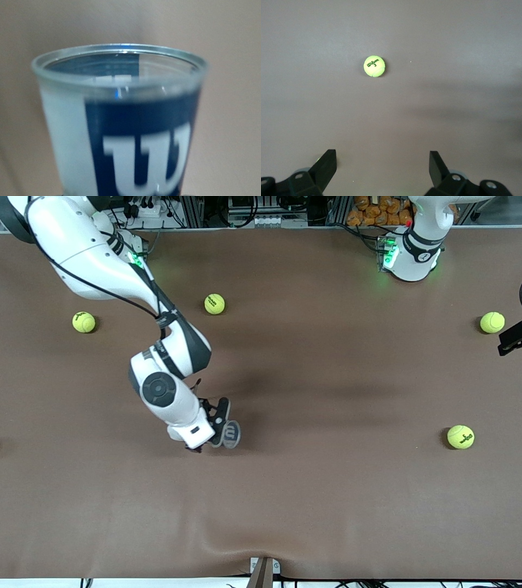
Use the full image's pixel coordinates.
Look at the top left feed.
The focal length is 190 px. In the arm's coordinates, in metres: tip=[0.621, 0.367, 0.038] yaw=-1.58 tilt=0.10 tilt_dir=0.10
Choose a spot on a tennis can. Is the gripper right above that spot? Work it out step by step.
Tennis can: at (124, 142)
Going straight down, the gripper lands at: (125, 167)
Offset right in the image ≈ 0.007 m
Offset up in the image ≈ 0.049 m
Image right, in the arm's axes = (cos(yaw), sin(yaw)) = (cos(-1.58), sin(-1.58)) = (-0.009, -1.000)
Image up, in the arm's axes = (-sin(yaw), cos(yaw)) = (1.000, -0.009)
Move = offset right × image right + offset up × image up = 0.007 × (-0.009, -1.000) + 0.049 × (1.000, -0.009) = (0.049, -0.007) m
New position = tip + move = (0.621, 0.367) + (0.049, -0.007) = (0.670, 0.360) m
Length of the move = √(0.049² + (-0.007)²) = 0.049 m
Lined up (within 0.02 m)? 0.049 ≥ 0.02, so no
